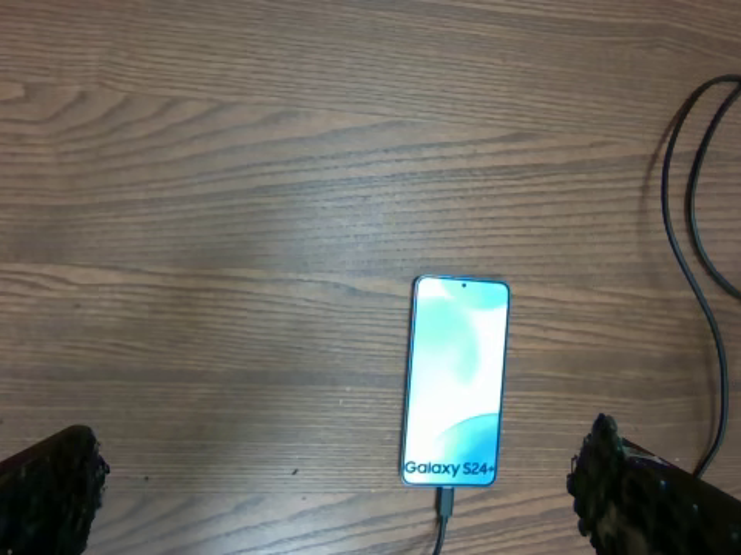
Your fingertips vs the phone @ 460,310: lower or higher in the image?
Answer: In the image, the fingertips appear lower than the phone @ 460,310.
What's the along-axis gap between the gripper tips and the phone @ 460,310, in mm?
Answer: The phone @ 460,310: 258 mm.
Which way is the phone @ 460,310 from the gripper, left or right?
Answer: Should be right.
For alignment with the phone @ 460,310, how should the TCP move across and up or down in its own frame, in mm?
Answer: Move the gripper 86 mm right and 116 mm down.
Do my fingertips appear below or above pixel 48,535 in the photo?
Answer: The fingertips appear above pixel 48,535 in the photo.
